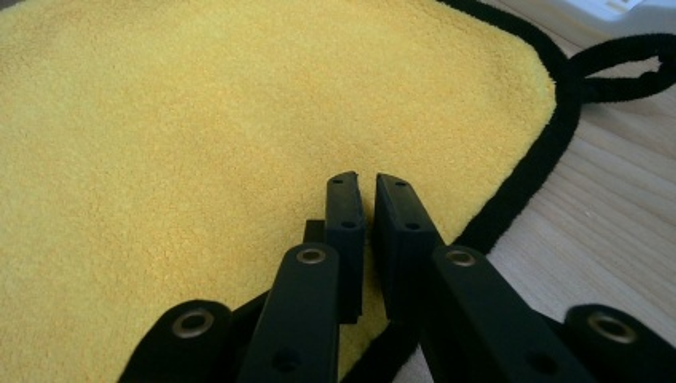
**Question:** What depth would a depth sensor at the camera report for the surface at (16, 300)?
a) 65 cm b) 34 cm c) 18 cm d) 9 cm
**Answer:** d

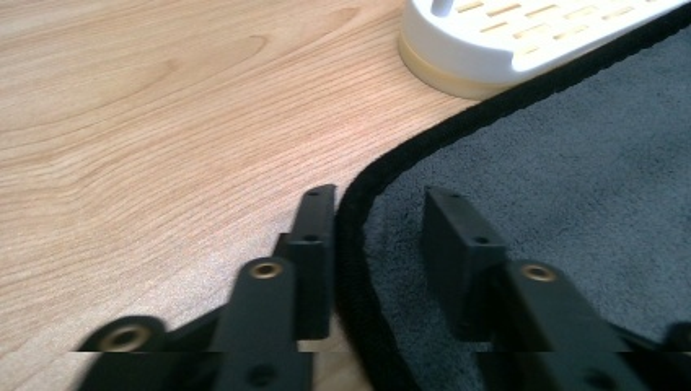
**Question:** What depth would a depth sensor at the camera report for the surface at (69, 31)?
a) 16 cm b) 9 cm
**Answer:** a

